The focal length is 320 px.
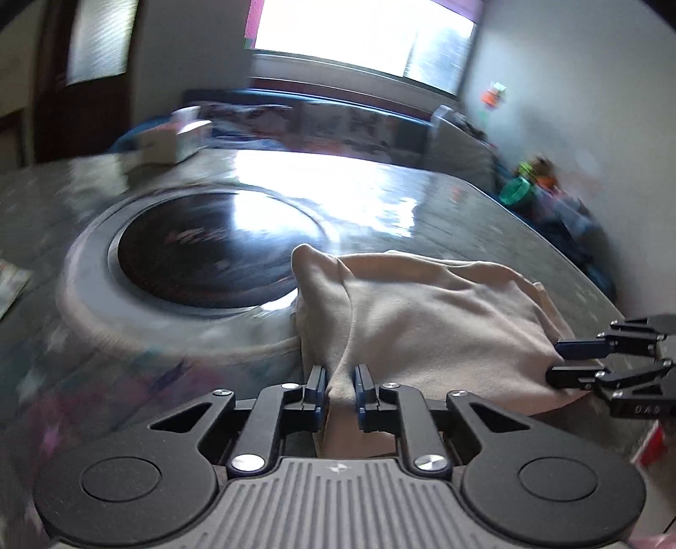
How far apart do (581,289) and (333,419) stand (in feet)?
1.615

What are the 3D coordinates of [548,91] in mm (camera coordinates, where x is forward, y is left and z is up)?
(1631, -1617, 1602)

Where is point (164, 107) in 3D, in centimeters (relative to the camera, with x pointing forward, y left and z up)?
(146.4, 110.5, 118.4)

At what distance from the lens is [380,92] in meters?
2.328

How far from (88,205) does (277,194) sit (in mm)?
260

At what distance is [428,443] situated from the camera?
0.066 m

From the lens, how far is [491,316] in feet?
0.745

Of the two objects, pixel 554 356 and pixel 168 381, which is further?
pixel 554 356

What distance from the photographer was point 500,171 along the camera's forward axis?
6.920ft

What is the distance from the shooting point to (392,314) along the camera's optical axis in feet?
0.629

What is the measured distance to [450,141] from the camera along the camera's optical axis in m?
1.987

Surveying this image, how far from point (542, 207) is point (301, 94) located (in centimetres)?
184.3

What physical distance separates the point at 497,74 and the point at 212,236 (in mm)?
3086

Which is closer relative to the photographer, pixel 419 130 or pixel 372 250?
pixel 372 250

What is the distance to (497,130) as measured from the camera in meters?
2.222

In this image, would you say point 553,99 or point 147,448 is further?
point 553,99

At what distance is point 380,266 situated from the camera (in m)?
0.233

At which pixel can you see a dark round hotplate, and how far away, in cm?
(211, 249), 27.3 cm
